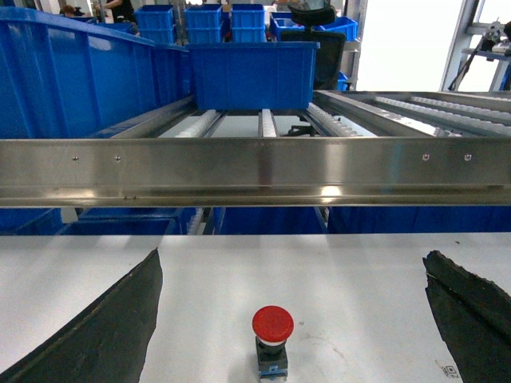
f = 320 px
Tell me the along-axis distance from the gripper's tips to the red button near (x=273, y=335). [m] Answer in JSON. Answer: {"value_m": 0.106}
